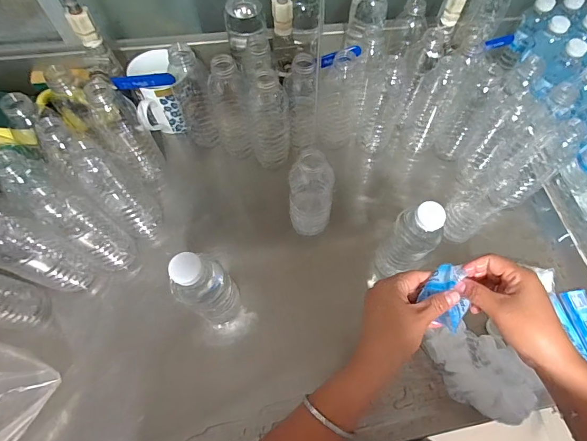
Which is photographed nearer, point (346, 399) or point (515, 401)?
point (346, 399)

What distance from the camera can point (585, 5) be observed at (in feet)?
2.046

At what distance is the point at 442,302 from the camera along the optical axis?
1.154 feet

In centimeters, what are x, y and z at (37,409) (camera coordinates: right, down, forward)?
(-29.2, 21.7, 44.9)

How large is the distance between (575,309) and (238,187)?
1.915 feet

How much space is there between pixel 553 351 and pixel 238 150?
50.1 cm

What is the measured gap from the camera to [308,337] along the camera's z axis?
0.510 meters

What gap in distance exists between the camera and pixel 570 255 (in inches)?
21.01

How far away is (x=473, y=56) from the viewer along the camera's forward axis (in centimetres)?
51.3

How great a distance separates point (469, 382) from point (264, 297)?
28.6cm

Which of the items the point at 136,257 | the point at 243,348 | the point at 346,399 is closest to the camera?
the point at 346,399

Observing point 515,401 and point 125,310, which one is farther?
point 125,310

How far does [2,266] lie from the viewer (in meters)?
0.433

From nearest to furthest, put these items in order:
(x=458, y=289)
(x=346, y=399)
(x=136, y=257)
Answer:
(x=346, y=399)
(x=458, y=289)
(x=136, y=257)

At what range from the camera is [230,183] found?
0.703 m

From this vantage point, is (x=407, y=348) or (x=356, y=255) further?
(x=356, y=255)

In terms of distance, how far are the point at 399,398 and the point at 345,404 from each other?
6.90 inches

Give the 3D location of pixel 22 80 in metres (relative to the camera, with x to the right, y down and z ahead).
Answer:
(-0.437, -0.229, 0.639)

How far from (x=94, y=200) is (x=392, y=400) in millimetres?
456

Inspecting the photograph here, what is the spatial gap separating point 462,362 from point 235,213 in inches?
18.30

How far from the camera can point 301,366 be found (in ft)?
1.610

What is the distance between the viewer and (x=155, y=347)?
0.513 meters

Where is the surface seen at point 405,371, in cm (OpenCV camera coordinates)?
(14.7, 19.8, 46.9)
